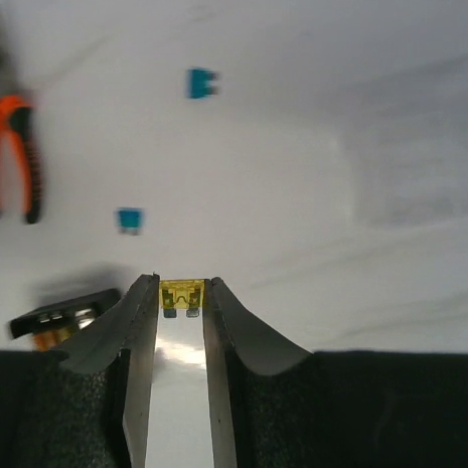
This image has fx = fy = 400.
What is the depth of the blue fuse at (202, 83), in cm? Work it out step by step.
Real size ≈ 1.9 cm
Edges: (202, 68), (202, 98)
Size in the image = 98 − 68 = 30 px
Depth = focal length × real size / size in the image = 400 × 1.9 / 30 = 25.3 cm
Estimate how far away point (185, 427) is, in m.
0.311
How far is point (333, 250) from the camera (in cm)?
25.8
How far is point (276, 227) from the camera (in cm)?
26.6
